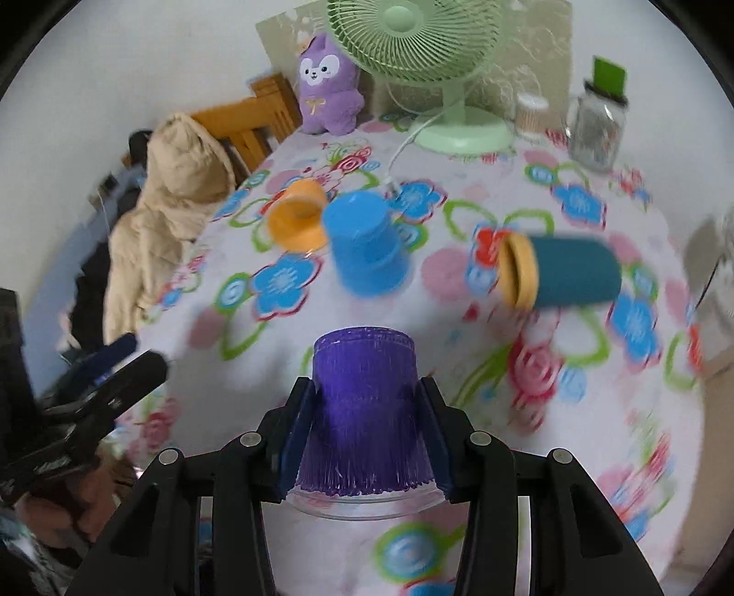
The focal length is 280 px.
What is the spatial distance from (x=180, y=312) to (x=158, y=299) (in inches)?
2.97

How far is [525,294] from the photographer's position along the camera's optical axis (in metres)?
0.183

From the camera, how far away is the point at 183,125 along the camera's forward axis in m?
0.527

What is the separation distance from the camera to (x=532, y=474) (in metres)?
0.063

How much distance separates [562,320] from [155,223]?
74.4cm

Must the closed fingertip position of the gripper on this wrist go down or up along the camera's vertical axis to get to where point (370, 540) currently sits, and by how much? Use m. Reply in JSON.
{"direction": "down", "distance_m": 0.131}

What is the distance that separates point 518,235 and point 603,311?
0.120m

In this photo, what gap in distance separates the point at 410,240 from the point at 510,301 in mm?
119

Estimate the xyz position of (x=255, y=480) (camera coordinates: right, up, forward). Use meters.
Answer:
(-0.029, -0.044, 0.062)

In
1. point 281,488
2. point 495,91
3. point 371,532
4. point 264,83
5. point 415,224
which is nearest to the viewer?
point 281,488

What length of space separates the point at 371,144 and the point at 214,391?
1.399ft

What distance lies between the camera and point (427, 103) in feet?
1.416

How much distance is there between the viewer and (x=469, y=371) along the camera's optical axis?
20.8 centimetres

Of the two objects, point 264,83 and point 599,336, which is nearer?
point 599,336

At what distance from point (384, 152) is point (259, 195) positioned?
20.8cm

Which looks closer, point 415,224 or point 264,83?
point 415,224

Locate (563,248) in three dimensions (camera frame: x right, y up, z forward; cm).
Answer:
(15.6, 5.2, 17.8)

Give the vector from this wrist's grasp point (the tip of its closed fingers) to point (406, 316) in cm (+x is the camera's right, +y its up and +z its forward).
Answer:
(3.5, 3.4, 11.4)

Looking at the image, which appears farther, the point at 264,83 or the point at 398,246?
the point at 264,83

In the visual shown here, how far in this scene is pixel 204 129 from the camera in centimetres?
57.6

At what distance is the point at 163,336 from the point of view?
1.007 feet

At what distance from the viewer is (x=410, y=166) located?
35.5 cm

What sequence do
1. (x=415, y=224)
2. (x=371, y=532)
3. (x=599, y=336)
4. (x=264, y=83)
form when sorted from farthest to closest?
(x=264, y=83) > (x=415, y=224) > (x=599, y=336) > (x=371, y=532)

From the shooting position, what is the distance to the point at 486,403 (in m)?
0.192

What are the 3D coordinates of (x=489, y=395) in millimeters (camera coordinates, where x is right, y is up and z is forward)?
(95, -63, 195)

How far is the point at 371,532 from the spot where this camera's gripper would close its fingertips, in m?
0.129

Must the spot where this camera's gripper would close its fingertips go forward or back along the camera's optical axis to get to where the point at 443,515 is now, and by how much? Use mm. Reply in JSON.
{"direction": "forward", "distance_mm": 30}
